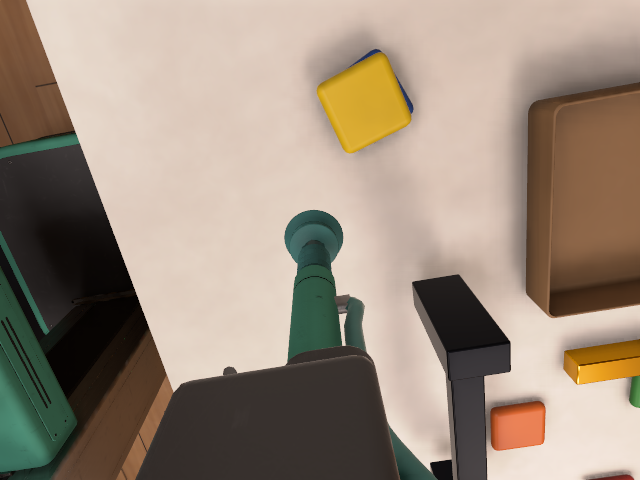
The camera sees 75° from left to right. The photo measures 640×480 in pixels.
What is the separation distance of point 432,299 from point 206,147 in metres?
0.27

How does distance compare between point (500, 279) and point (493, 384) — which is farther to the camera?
point (493, 384)

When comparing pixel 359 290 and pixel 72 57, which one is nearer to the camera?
pixel 72 57

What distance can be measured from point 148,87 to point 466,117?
0.31 metres

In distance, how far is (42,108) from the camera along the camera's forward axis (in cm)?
109.7

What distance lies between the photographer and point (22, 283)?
3.261ft

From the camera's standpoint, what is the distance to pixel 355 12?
0.37 m

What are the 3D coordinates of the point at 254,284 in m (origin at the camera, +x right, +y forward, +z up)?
(-0.074, 0.471, -0.051)

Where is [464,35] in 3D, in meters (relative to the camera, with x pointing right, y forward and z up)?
(0.133, 0.383, 0.189)

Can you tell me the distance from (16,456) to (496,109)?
701 mm

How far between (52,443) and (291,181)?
0.48m

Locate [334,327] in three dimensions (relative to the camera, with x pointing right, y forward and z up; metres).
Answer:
(0.005, 0.138, -0.029)

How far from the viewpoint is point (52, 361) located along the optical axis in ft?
2.56

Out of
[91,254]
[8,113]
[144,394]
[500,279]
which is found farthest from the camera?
[8,113]

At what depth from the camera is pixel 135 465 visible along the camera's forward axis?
5.135ft

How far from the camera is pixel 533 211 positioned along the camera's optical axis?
427 millimetres

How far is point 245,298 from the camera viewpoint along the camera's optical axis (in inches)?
18.80

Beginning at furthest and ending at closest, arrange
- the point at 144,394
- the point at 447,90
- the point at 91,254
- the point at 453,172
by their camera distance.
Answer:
the point at 91,254, the point at 144,394, the point at 453,172, the point at 447,90

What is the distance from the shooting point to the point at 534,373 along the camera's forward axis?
0.53m

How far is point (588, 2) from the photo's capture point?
0.38 metres

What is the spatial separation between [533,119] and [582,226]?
14.0 centimetres

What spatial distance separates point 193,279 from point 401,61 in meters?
0.32

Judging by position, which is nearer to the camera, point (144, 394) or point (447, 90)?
point (447, 90)
